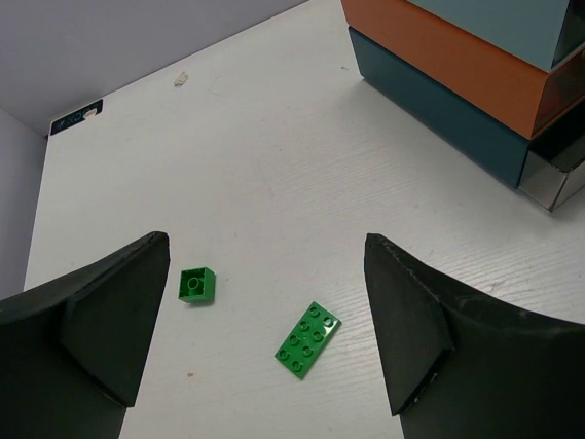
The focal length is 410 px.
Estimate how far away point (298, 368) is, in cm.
36.0
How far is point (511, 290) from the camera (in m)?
0.340
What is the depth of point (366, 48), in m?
0.435
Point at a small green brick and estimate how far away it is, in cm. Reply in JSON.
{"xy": [303, 345], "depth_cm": 36.8}
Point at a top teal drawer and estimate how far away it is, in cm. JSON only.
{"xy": [537, 1], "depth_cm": 21.9}
